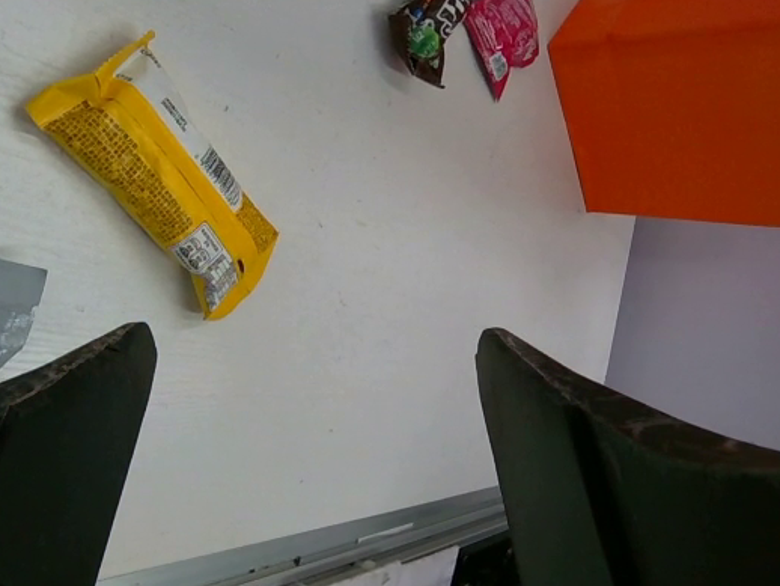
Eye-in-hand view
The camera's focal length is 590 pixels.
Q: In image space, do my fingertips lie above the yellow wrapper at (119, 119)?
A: No
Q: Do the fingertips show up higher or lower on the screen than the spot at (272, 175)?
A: Lower
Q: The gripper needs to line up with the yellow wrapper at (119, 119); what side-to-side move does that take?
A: 3.3 inches left
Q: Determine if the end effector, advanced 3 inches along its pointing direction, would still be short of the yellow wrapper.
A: Yes
